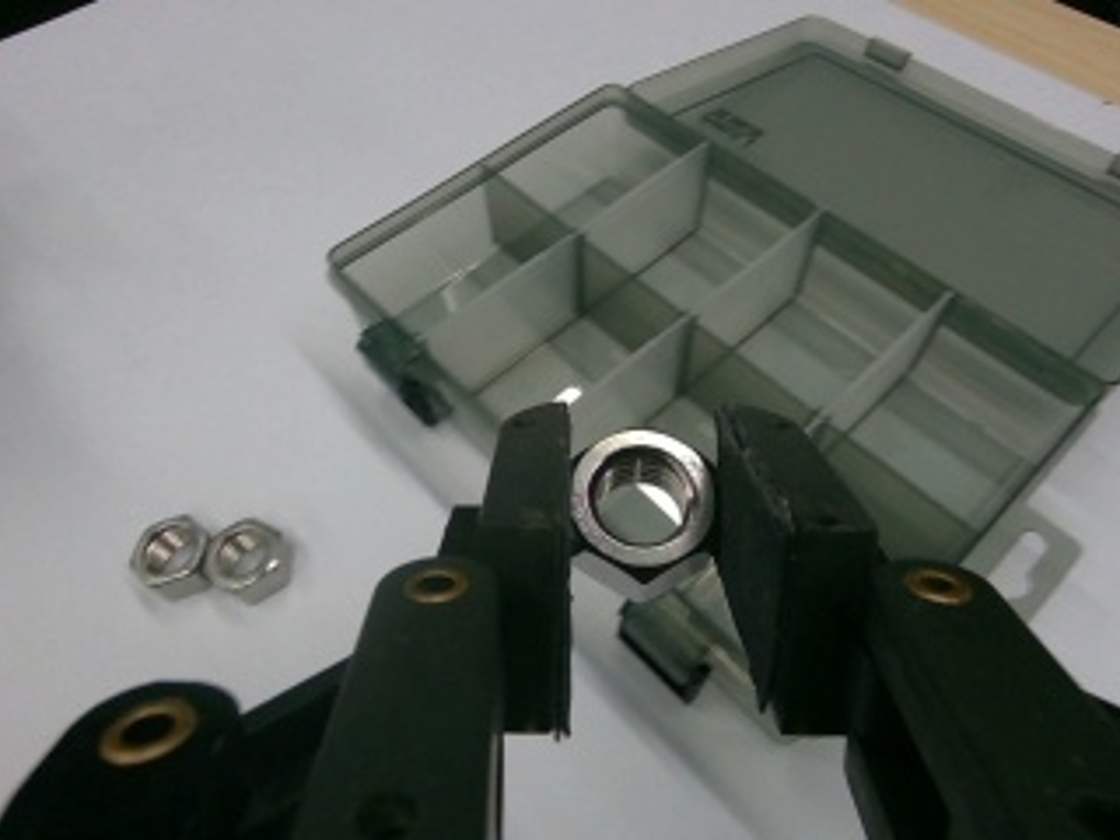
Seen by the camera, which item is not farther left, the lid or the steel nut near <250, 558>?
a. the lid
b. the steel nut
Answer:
a
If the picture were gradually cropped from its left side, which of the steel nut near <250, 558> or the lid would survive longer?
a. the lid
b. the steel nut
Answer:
a
